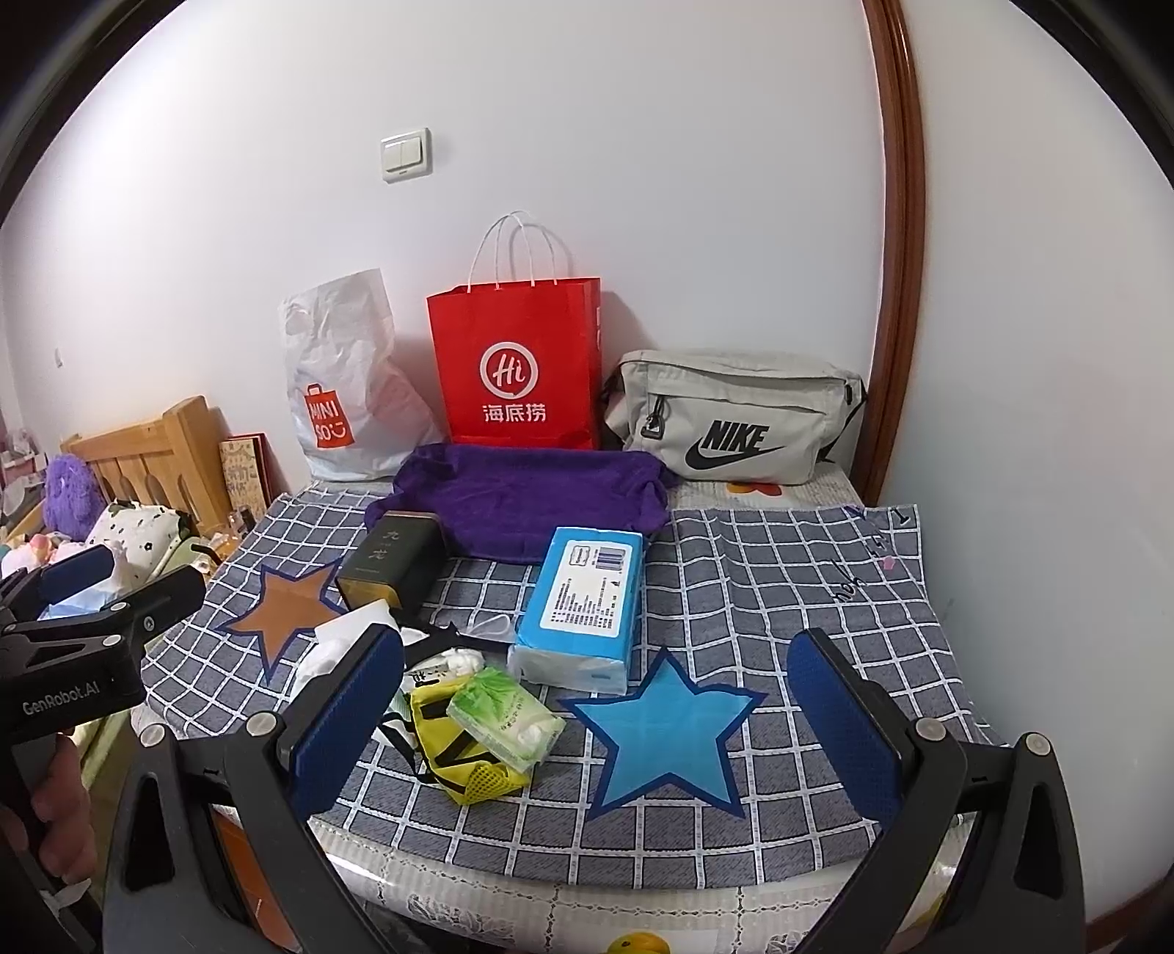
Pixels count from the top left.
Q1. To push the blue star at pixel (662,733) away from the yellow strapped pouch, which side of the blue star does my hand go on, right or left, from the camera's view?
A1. left

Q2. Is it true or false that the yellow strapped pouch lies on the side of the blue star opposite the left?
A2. false

